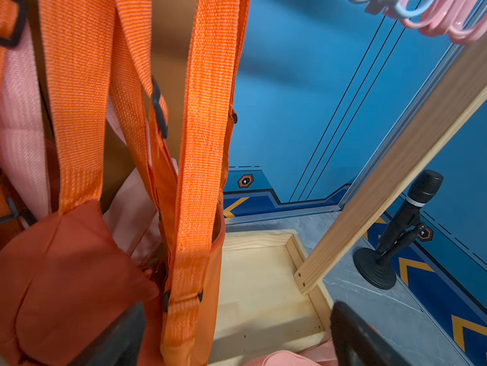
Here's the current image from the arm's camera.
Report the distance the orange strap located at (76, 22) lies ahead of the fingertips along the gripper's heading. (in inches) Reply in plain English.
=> The orange strap located at (76, 22): 2.9 inches.
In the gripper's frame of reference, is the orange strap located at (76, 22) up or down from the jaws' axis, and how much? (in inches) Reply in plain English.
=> It's 4.3 inches up.
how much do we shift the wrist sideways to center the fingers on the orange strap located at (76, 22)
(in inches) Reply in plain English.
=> From here, 3.3 inches to the left.
